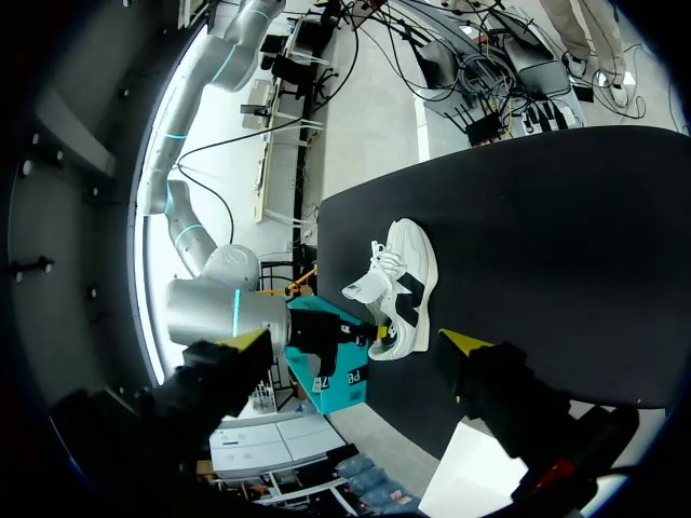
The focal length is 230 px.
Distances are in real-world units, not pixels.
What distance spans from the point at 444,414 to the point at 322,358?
12.50 inches

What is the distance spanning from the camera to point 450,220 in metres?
0.396

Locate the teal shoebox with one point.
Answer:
[340, 362]

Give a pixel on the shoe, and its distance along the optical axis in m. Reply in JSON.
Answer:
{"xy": [402, 286], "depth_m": 0.414}

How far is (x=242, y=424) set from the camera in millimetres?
2400

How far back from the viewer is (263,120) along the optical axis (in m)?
2.909

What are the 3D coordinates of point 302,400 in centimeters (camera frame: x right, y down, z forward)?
(-74.2, 226.9, 291.9)

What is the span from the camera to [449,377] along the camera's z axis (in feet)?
0.259

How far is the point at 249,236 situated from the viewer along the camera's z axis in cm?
313.2

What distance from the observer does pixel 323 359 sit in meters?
0.324

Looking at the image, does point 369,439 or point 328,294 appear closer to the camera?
point 328,294

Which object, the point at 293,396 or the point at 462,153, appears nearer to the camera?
the point at 462,153

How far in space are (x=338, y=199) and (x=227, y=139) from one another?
316.1cm

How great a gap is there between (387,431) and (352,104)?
11.376 feet

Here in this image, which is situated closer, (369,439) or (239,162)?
(369,439)

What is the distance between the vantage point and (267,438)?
224.3 centimetres

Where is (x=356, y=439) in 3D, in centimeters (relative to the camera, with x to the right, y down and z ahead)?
(7.4, 235.5, 216.4)

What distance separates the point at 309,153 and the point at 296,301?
3028mm

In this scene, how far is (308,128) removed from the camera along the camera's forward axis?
3397mm
